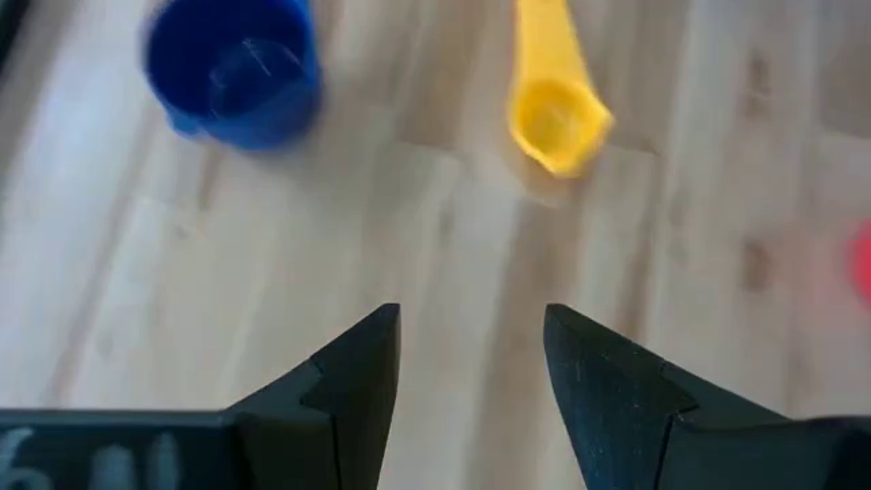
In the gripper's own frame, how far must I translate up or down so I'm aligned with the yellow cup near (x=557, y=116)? 40 millimetres up
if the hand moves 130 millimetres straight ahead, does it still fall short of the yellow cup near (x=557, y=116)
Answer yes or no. yes
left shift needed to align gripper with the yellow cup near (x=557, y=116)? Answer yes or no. no
